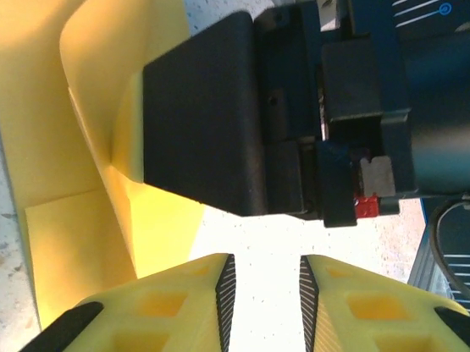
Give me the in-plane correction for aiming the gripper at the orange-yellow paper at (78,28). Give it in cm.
left by 7.5, up by 5.7

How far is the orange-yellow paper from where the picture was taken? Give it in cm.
12.8

